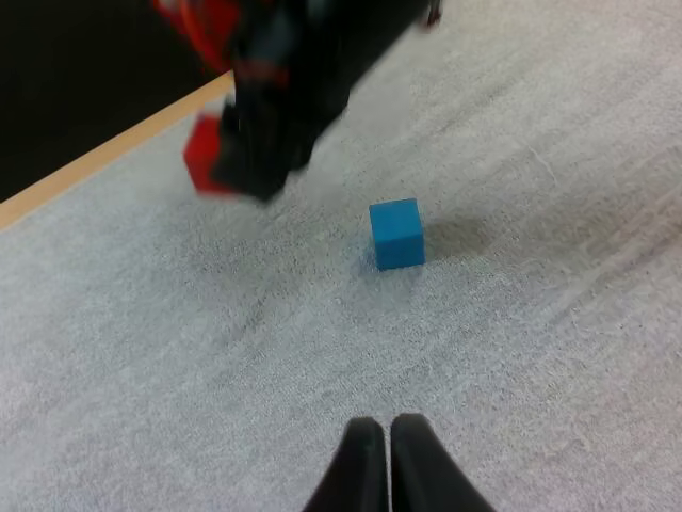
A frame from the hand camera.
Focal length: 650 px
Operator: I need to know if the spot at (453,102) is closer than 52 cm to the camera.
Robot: No
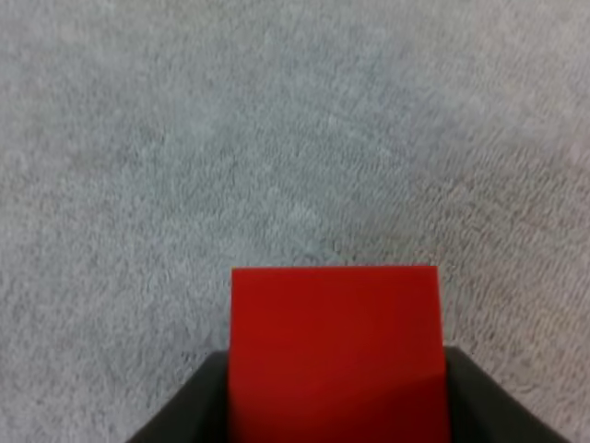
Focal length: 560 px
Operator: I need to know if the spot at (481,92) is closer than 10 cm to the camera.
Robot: No
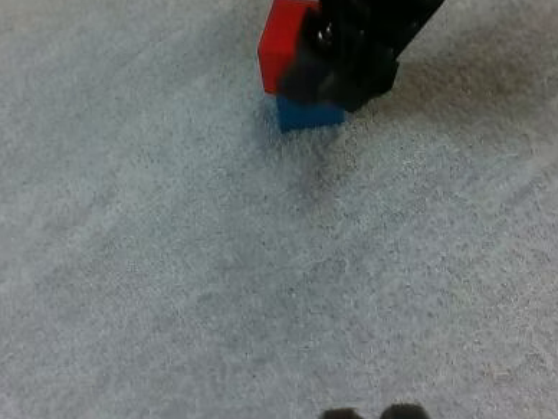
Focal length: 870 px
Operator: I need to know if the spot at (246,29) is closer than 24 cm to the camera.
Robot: No
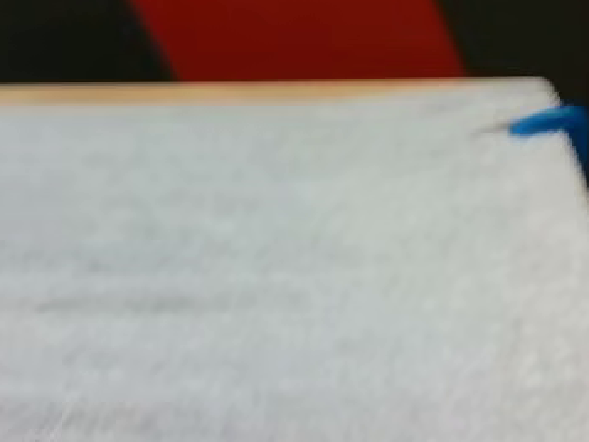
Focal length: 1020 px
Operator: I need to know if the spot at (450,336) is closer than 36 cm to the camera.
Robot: No
